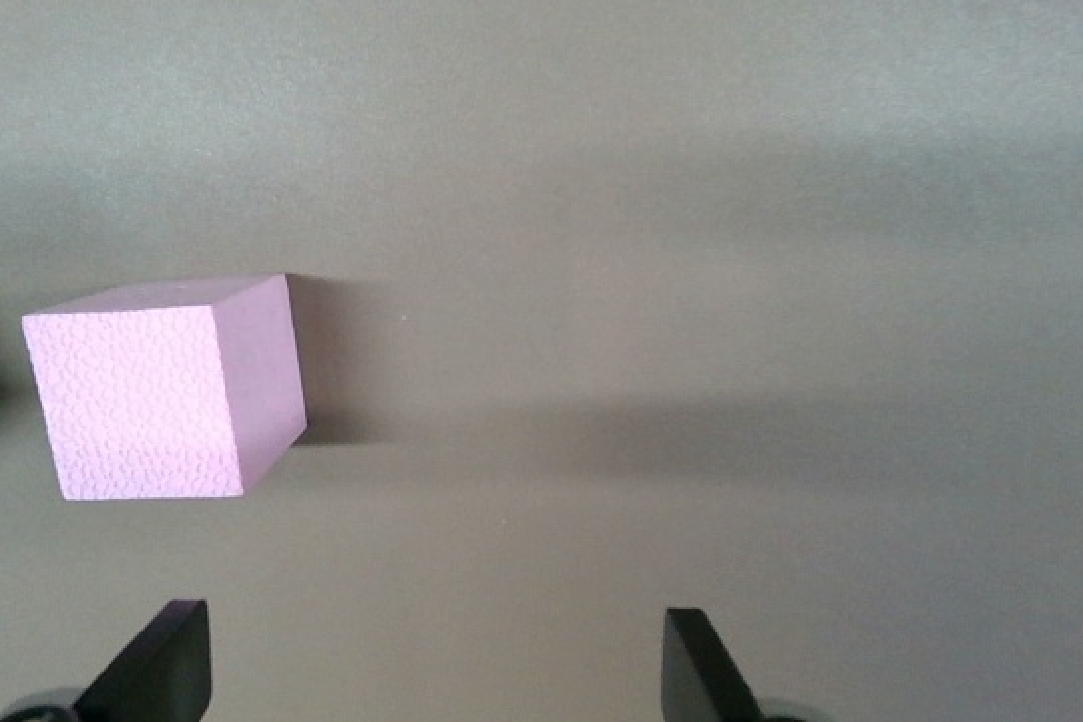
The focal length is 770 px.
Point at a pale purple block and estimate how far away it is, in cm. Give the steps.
Location: (168, 380)
Edges: (43, 409), (298, 375)
Size in pixels = √((298 − 43)² + (409 − 375)²) = 257 px
Real size ≈ 8.1 cm
Depth = focal length × real size / size in pixels = 770 × 8.1 / 257 = 24.3 cm
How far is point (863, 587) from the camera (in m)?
0.294
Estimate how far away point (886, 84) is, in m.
0.248
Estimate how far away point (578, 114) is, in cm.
25.7
